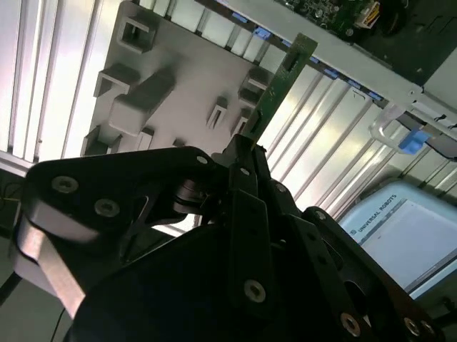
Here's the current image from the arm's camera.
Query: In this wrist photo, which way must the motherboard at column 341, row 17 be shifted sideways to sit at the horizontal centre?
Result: left
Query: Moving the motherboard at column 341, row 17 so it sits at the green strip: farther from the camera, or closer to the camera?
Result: closer
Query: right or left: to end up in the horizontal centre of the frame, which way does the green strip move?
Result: left
